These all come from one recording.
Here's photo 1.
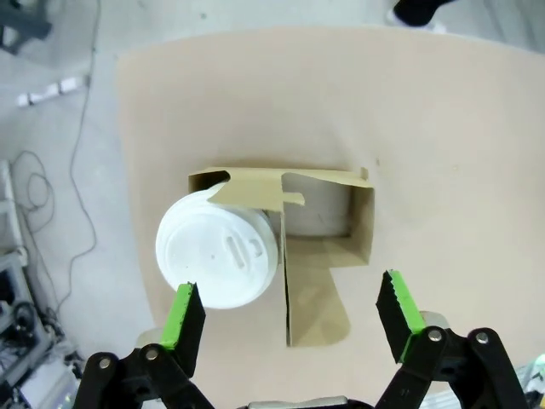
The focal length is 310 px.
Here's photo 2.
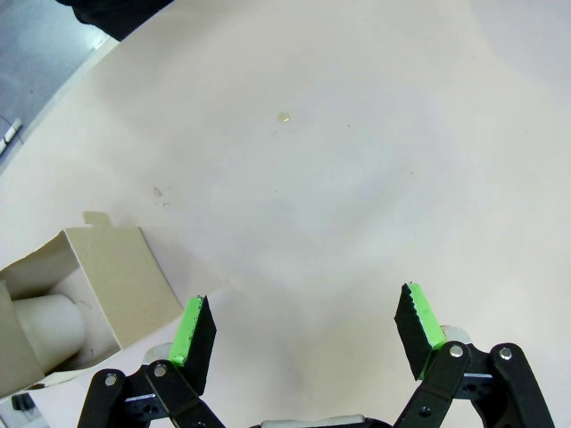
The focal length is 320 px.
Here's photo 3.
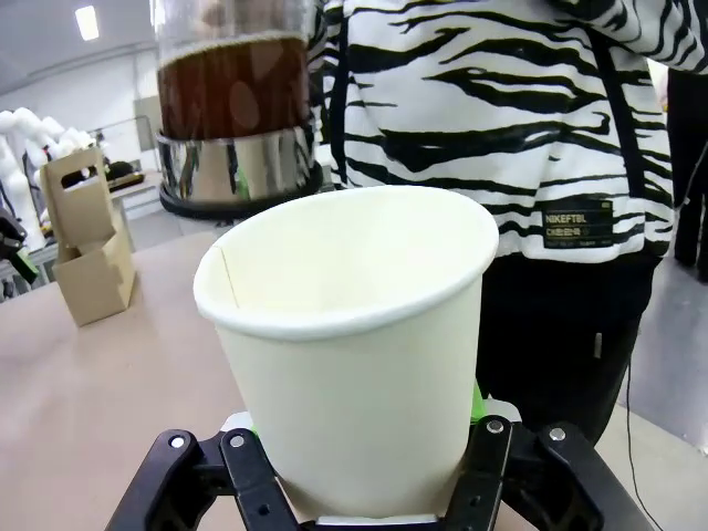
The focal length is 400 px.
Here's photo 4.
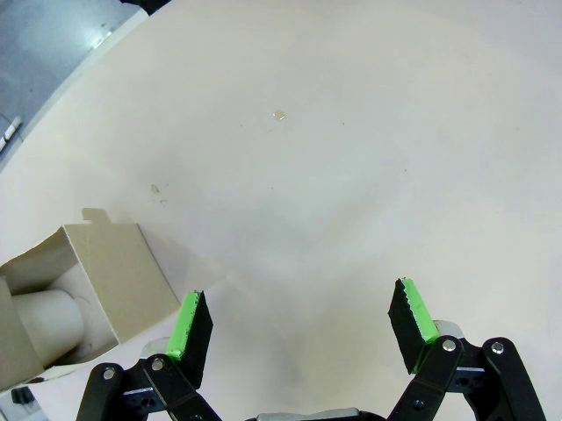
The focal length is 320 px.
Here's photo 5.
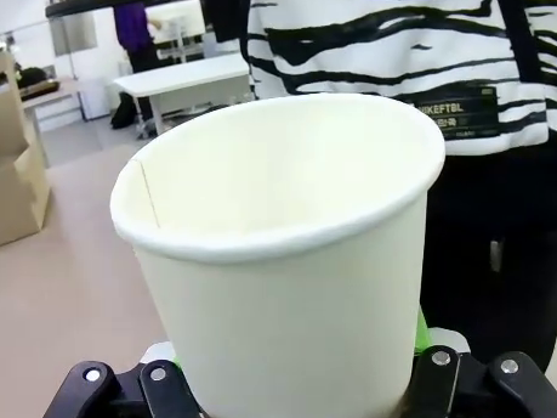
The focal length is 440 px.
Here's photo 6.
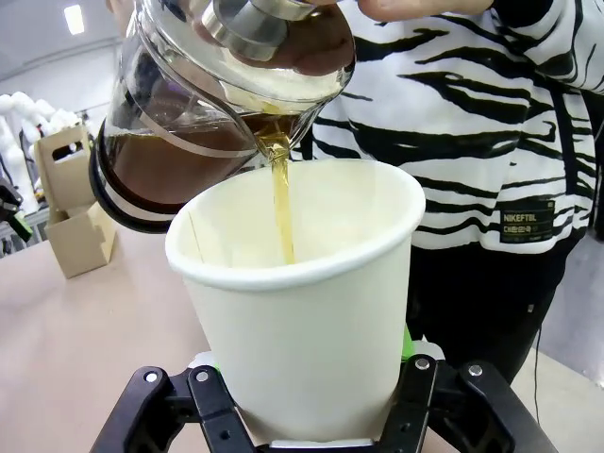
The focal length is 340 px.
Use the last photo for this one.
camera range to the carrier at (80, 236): 0.452m.
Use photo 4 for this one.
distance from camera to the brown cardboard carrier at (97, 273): 0.172m.
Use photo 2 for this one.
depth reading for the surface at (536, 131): 0.213m.
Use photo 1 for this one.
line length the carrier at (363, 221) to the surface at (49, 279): 1.773m.
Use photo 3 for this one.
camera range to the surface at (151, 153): 5.376m.
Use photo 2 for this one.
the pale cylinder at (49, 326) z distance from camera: 0.214m.
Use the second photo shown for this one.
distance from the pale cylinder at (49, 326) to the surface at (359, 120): 0.308m.
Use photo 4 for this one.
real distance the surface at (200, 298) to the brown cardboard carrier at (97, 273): 0.090m.
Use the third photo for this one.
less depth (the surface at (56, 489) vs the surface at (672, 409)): The surface at (56, 489).
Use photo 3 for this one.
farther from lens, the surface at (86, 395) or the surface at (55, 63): The surface at (55, 63).
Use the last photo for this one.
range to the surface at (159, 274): 0.441m.
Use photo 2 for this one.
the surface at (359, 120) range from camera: 0.235m.
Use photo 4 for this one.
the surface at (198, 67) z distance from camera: 0.255m.
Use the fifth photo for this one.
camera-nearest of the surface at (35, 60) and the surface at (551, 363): The surface at (551, 363).
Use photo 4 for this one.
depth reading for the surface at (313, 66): 0.241m.
